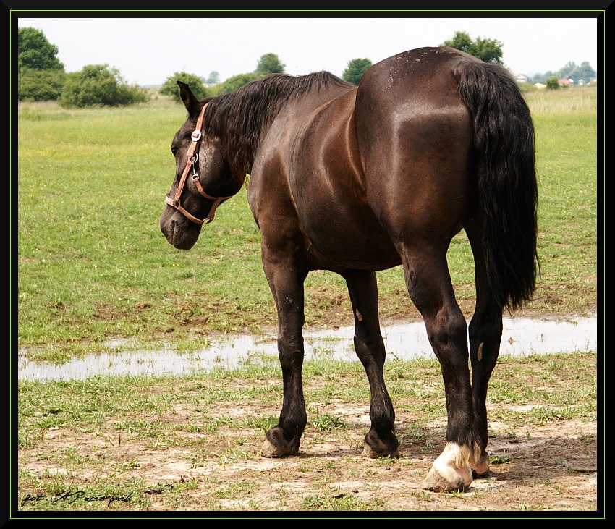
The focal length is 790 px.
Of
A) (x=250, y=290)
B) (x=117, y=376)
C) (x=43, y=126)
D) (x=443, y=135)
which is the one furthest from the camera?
(x=43, y=126)

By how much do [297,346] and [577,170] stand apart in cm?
1662

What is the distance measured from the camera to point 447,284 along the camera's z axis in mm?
4250

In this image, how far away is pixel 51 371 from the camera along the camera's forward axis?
28.5 ft

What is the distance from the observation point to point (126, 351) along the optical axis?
9.45m

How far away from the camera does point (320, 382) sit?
24.3 feet

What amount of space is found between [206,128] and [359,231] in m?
2.03

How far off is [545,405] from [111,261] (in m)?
9.19

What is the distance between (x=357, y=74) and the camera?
167 feet

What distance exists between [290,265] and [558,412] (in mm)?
2405

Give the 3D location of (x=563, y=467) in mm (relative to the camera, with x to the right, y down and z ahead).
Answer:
(1552, 1230, 4766)

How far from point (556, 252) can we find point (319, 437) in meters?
8.76

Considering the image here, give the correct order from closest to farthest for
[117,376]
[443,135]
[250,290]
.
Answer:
[443,135]
[117,376]
[250,290]

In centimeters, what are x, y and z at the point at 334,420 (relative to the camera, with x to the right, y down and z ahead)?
(21, 122, 616)

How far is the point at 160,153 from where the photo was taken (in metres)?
27.5

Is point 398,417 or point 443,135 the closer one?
point 443,135

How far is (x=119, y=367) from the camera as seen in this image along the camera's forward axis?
8742 mm

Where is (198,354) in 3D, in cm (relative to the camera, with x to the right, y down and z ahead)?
(-127, 105, 920)

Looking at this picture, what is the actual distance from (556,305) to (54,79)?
58.2 meters

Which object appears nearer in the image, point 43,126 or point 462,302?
point 462,302

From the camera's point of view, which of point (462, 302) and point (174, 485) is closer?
point (174, 485)

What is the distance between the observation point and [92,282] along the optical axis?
1245 cm

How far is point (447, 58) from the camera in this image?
4.38 metres
